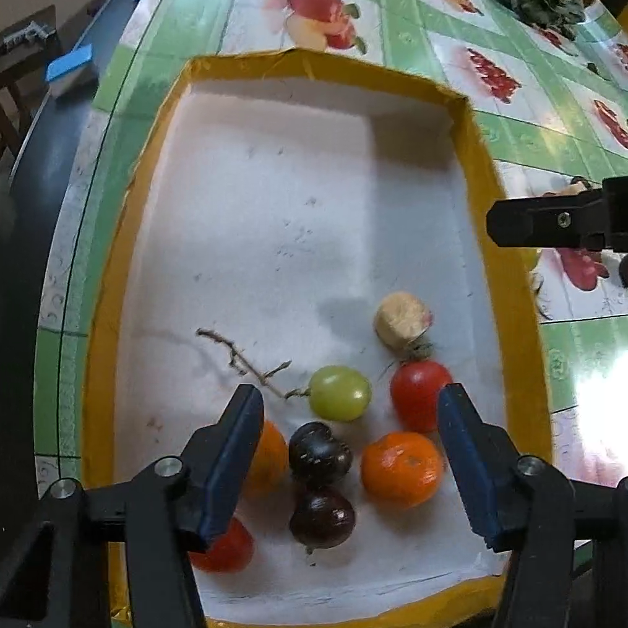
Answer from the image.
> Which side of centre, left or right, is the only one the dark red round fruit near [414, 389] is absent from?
left
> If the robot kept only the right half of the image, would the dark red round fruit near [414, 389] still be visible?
yes
